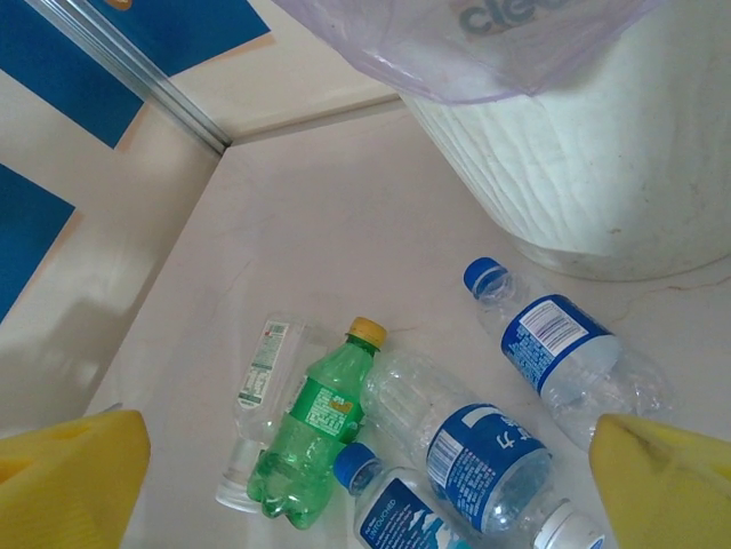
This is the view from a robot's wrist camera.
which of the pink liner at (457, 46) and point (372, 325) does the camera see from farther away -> point (372, 325)
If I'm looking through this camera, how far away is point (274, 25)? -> 21.8 inches
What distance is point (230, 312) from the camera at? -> 21.3 inches
